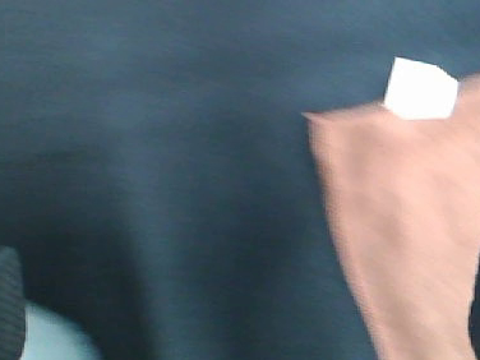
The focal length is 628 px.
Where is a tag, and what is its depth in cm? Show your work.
Pixel: (419, 89)
Endpoints: (387, 85), (456, 100)
Apparent size = sqrt((456 - 387)^2 + (100 - 85)^2) = 71 px
Real size ≈ 4.5 cm
Distance from the camera = focal length * real size / apparent size = 628 * 4.5 / 71 = 39.8 cm
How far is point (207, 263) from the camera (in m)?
0.381
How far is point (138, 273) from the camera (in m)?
0.378
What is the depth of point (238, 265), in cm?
38.1
